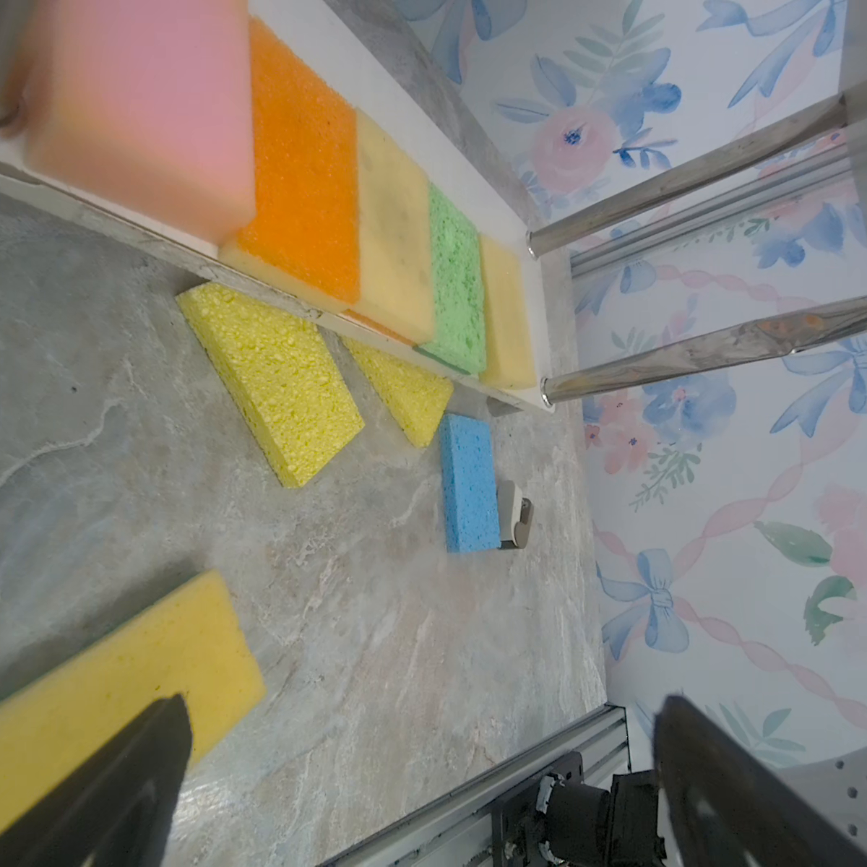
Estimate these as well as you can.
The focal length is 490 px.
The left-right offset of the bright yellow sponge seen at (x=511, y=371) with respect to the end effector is 7.5 cm right.
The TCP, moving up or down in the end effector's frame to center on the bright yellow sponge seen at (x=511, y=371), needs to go 4.5 cm down.
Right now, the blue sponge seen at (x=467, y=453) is 37.9 cm from the gripper tips.
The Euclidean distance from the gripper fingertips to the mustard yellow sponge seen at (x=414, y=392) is 32.5 cm.
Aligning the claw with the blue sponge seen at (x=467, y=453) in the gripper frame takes 4.5 cm right and 13.3 cm down.
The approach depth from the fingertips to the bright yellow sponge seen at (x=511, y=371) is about 32.0 cm.
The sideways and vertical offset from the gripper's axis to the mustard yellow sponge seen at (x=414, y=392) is 0.6 cm left and 6.2 cm down.
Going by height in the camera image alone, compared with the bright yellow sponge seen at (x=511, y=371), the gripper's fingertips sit lower.
